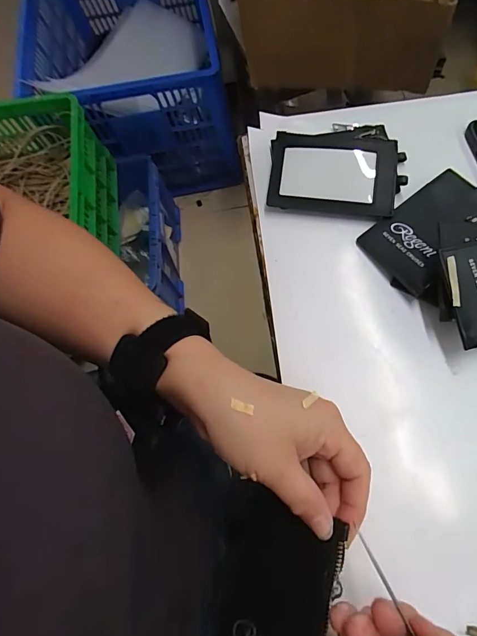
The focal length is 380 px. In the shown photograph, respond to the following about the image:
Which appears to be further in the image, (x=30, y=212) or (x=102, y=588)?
(x=30, y=212)

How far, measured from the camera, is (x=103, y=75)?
1289 mm

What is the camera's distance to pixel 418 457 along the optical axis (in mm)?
250

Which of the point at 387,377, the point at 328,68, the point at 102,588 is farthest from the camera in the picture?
the point at 328,68

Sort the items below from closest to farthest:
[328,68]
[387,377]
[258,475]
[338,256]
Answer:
[258,475], [387,377], [338,256], [328,68]

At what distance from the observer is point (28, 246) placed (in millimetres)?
269

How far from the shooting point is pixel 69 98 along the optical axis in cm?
91.4

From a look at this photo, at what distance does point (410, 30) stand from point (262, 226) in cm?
60.1

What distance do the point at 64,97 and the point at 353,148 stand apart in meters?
0.836

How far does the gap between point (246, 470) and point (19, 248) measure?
194mm

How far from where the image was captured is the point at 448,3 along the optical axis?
1.827 feet

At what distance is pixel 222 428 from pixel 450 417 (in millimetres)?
162

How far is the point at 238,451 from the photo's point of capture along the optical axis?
215mm

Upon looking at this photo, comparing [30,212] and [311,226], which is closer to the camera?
[30,212]

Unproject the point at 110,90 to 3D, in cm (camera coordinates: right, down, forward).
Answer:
(-28.0, -53.5, 93.2)

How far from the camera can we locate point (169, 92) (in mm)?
939

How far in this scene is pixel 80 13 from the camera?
4.230 ft

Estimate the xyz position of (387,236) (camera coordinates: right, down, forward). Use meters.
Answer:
(0.128, -0.070, 0.300)

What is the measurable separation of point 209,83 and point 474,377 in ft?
3.058

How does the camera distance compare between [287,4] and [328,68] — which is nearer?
[287,4]

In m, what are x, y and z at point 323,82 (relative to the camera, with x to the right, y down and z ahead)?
(0.196, -0.527, 0.799)

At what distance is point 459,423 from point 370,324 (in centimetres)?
9.5

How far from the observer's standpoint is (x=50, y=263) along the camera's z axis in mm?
267
